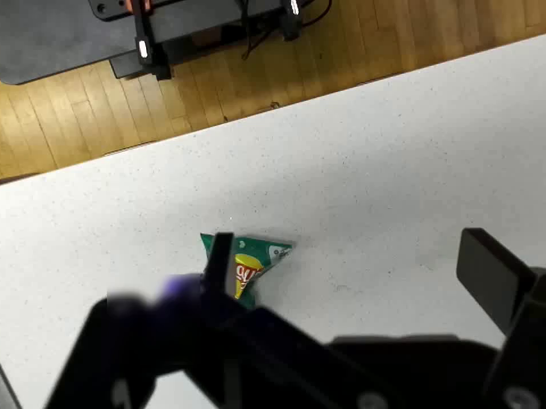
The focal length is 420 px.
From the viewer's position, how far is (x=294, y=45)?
50.46 inches

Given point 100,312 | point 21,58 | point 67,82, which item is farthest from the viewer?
point 67,82

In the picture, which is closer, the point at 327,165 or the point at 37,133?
the point at 327,165

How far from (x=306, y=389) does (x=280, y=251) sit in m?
0.527

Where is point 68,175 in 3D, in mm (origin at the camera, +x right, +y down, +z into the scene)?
(-277, -40, 563)

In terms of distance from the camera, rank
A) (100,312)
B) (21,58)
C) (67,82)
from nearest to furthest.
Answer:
(100,312), (21,58), (67,82)

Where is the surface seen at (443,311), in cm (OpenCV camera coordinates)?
(27.7, 17.3, 67.9)

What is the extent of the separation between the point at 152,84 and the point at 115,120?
0.167m

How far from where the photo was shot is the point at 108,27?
0.529m

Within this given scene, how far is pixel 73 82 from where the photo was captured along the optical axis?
129.5 centimetres

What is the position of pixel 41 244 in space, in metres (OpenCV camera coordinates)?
(-0.324, 0.056, 0.579)

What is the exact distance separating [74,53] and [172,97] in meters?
0.783

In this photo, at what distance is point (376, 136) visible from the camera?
1.969ft

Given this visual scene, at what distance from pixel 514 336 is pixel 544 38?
2.144 feet

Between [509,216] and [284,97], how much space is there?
0.823 m

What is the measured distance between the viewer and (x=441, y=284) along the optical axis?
2.193 ft

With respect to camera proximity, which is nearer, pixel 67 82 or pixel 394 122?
pixel 394 122

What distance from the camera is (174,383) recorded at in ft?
2.126

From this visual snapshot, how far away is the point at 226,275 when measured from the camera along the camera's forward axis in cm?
12.8

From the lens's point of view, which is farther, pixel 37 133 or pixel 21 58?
pixel 37 133

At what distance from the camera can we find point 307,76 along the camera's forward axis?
4.277 feet

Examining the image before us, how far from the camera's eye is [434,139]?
1.996 ft

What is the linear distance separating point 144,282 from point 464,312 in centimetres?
51.0
